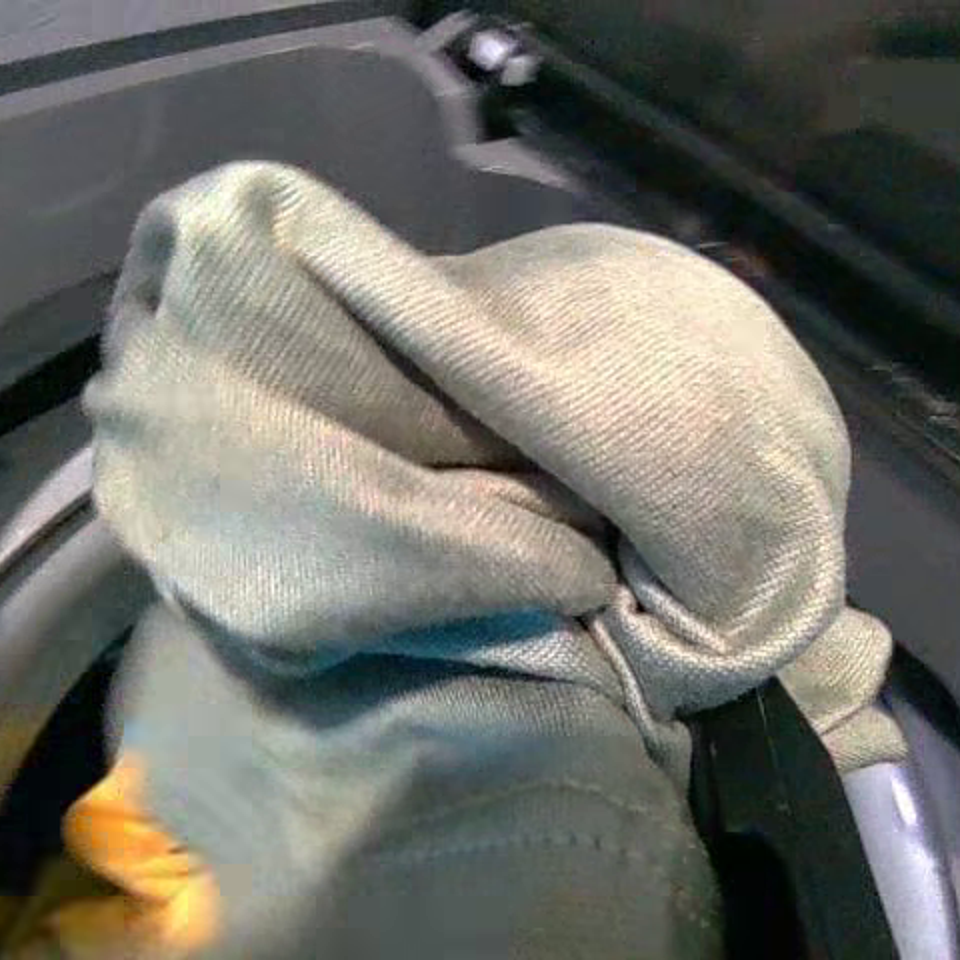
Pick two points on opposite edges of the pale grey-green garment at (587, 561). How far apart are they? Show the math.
Actual size: about 6.9 cm
Endpoints: (141, 561), (843, 561)
Size in pixels = 843 - 141 = 702 px
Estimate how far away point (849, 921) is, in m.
0.063
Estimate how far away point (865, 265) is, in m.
0.226
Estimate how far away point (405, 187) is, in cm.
30.2
